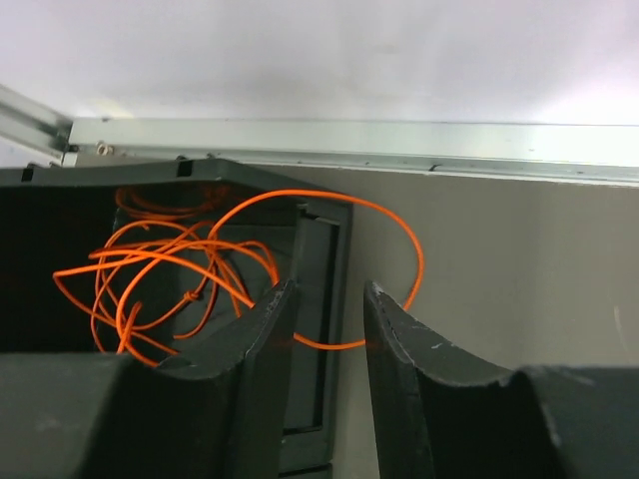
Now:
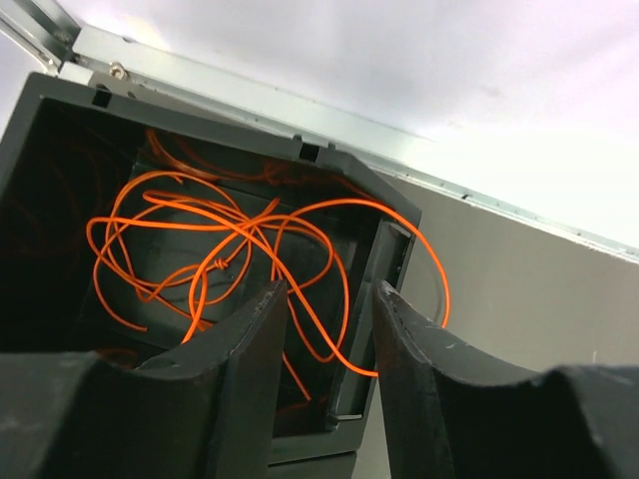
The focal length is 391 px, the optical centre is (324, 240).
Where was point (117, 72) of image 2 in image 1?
[103, 149]
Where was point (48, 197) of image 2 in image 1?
[24, 266]
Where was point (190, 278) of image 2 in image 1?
[169, 314]
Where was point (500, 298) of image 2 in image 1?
[483, 270]
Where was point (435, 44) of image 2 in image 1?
[300, 21]
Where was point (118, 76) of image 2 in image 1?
[104, 152]
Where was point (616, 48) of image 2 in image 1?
out of view
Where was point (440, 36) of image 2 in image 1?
[297, 11]
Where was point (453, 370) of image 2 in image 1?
on the gripper
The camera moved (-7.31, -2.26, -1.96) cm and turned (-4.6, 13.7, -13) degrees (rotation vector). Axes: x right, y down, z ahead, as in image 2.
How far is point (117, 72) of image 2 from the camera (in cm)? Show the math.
Match in image 1: (103, 149)
Lens distortion: small
Without the rotation = (103, 149) rotated by (4.6, -13.7, 13) degrees = (-13, 24)
Shift in x = -13 - 117 = -130 px
Pixels from centre = -13 - 324 = -337 px
Depth = (focal length * move right - pixels from centre * move ahead) / shift = (391 * (-7.31) - (-337) * (-1.96)) / (-130) = (-2858.21 - 660.52) / (-130) = -3518.73 / (-130) = 27.1 cm
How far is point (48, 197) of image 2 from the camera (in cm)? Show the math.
Match in image 1: (24, 266)
Lens distortion: small
Without the rotation = (24, 266) rotated by (4.6, -13.7, 13) degrees = (-158, 138)
Shift in x = -158 - 48 = -206 px
Pixels from centre = -158 - 324 = -482 px
Depth = (focal length * move right - pixels from centre * move ahead) / shift = (391 * (-7.31) - (-482) * (-1.96)) / (-206) = (-2858.21 - 944.72) / (-206) = -3802.93 / (-206) = 18.5 cm
